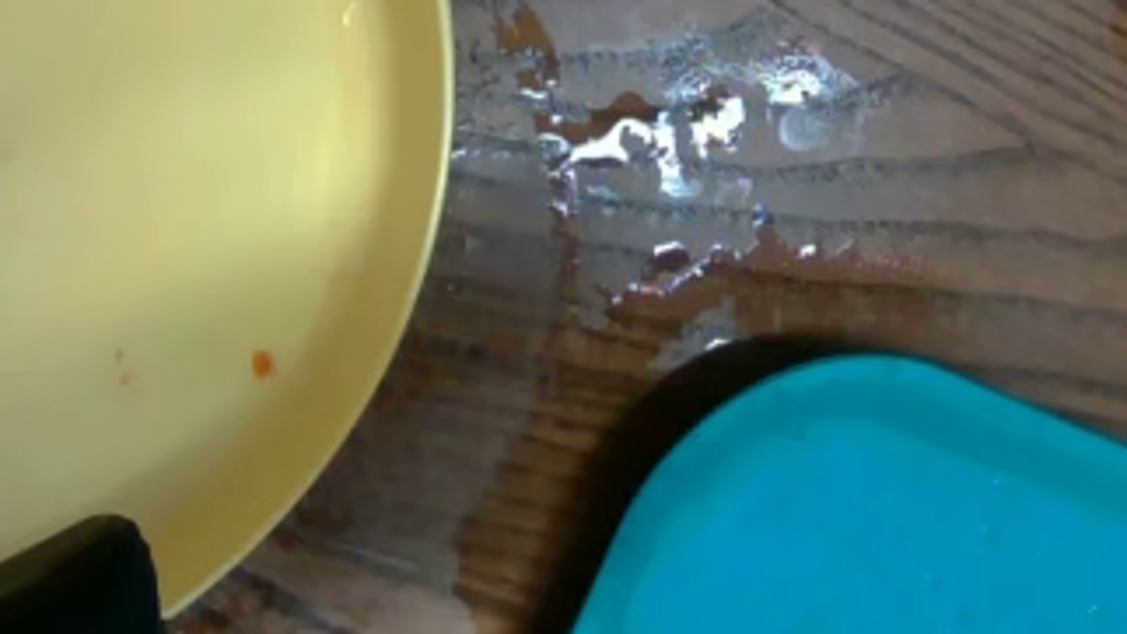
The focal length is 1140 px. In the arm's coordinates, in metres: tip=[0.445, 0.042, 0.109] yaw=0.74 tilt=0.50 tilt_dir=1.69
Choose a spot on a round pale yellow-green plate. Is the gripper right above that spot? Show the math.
Round pale yellow-green plate: at (19, 33)
Spot straight below the gripper: (503, 332)
Error right in the image ≈ -0.074 m
Error up in the image ≈ 0.050 m
Image right, in the arm's axes = (cos(yaw), sin(yaw)) = (cos(0.74), sin(0.74)) = (0.738, 0.674)
Image up, in the arm's axes = (-sin(yaw), cos(yaw)) = (-0.674, 0.738)
Move = error right × image right + error up × image up = -0.074 × (0.738, 0.674) + 0.050 × (-0.674, 0.738) = (-0.088, -0.013) m
New position = tip + move = (0.445, 0.042) + (-0.088, -0.013) = (0.357, 0.029) m
Distance to move = √((-0.088)² + (-0.013)²) = 0.089 m
Lined up (within 0.02 m)? 0.089 ≥ 0.02, so no
